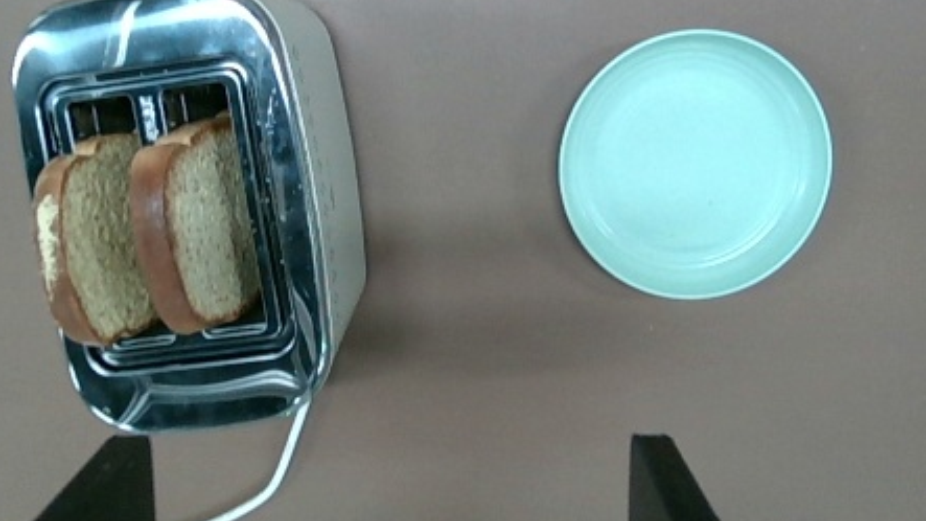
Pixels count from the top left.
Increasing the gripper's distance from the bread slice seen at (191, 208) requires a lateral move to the right.
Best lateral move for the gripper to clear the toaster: right.
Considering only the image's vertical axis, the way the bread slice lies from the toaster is down.
